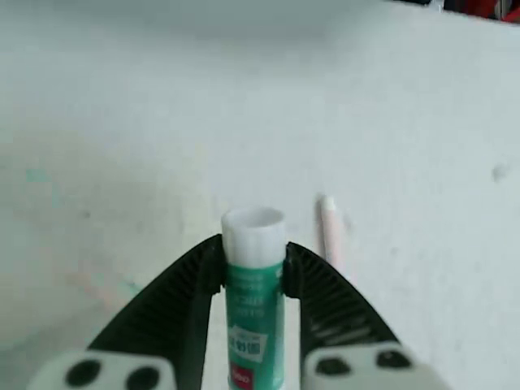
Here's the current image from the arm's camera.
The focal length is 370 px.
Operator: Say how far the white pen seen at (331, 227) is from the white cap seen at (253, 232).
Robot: My estimate is 22.8 cm.
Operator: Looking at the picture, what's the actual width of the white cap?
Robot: That'd be about 2.2 cm.
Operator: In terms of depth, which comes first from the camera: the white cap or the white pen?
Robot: The white cap is the nearer one.
